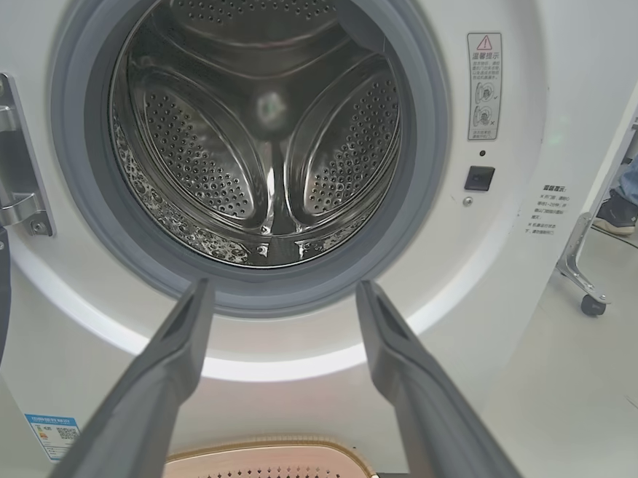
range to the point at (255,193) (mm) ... 701
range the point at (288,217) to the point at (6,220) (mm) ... 494
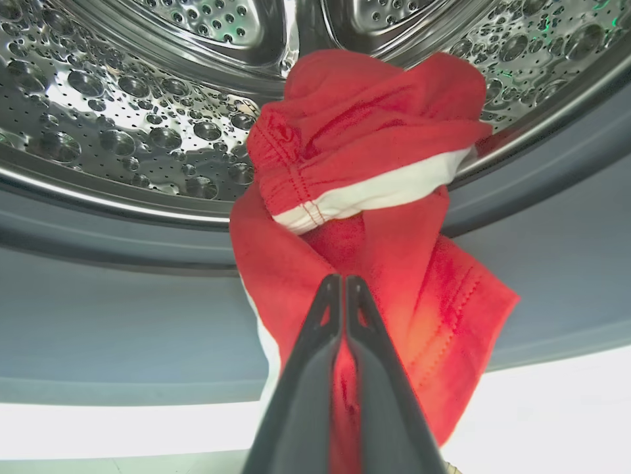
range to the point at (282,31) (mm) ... 370
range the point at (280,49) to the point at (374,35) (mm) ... 109
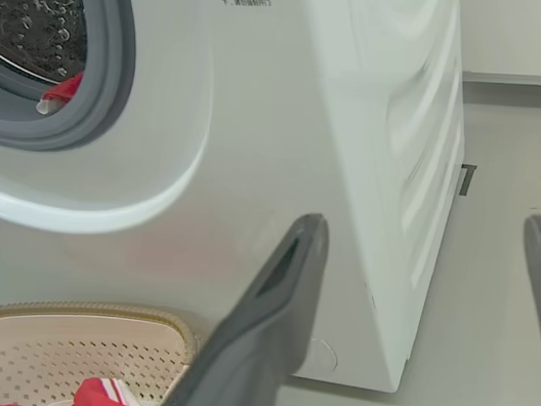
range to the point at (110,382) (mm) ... 593
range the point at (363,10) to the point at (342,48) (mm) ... 49
